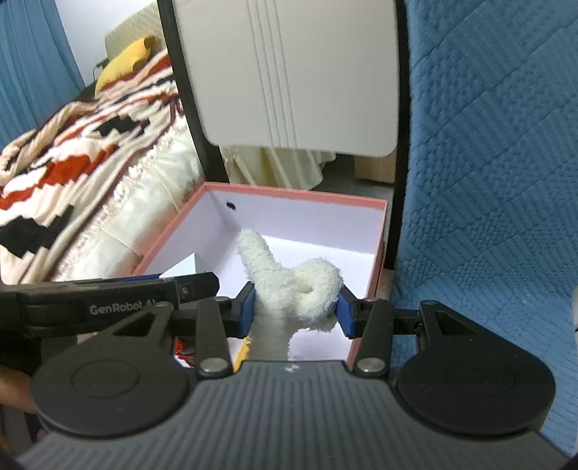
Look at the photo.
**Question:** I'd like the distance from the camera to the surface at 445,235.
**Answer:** 29.3 centimetres

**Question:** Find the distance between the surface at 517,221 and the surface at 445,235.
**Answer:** 10.3 centimetres

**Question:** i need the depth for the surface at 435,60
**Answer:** 17.2 centimetres

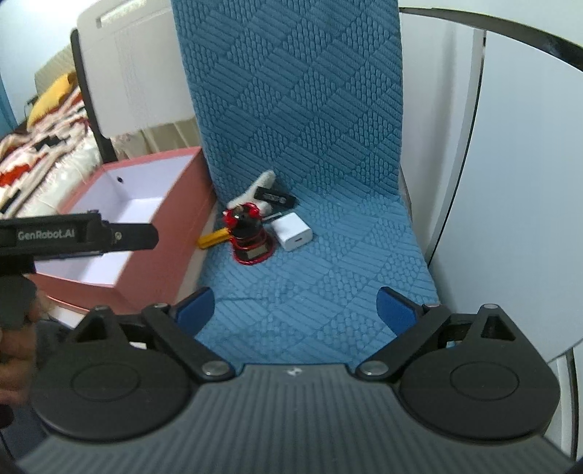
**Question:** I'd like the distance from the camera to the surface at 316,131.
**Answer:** 45.1 centimetres

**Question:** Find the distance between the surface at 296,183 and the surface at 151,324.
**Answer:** 46.1 centimetres

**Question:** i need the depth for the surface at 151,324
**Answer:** 7.1 centimetres

